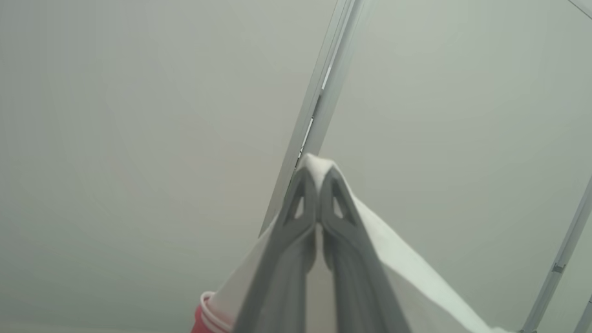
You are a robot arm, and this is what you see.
whats closer to the camera the spot at (282, 88) or the spot at (533, 33) The spot at (282, 88), it seems.
Say which is nearer to the lens: the spot at (395, 82) or the spot at (589, 304). The spot at (395, 82) is closest.
Is the camera more than 500 millimetres away from the spot at (427, 152)? yes
